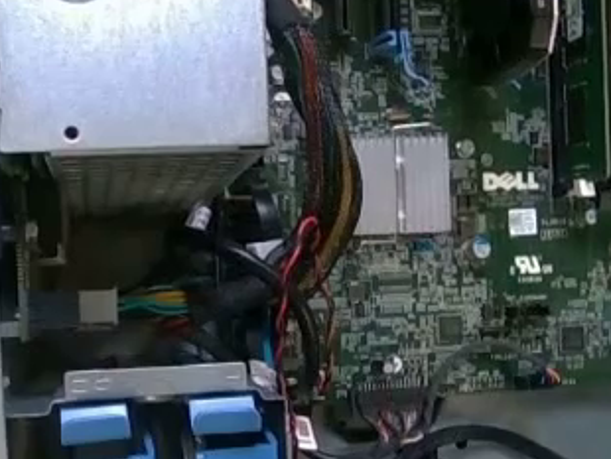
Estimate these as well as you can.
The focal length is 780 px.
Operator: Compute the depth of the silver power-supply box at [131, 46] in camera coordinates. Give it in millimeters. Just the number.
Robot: 178
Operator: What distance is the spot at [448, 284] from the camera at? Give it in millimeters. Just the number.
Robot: 352
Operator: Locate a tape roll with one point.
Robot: can't see any tape roll
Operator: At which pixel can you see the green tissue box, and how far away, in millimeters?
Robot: green tissue box not visible
